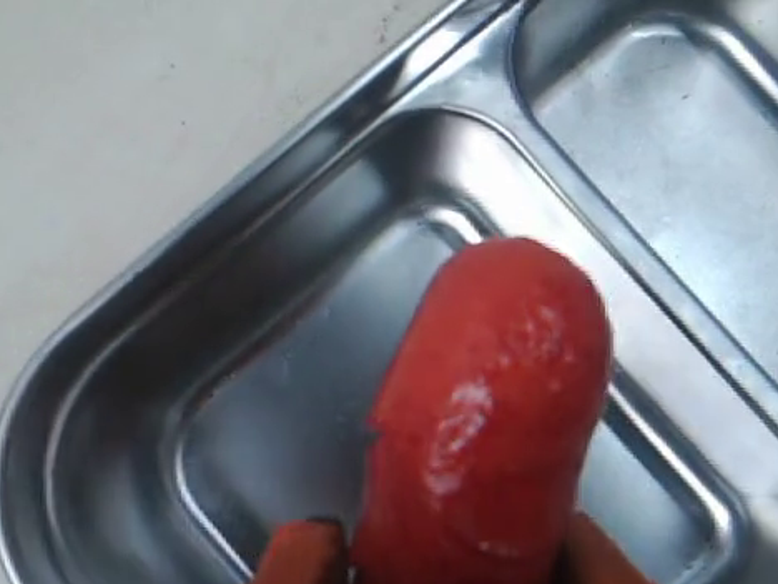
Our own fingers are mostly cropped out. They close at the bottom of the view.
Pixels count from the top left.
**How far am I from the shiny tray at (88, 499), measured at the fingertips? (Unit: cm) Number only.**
8.4

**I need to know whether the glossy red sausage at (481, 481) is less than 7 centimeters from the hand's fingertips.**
Yes.

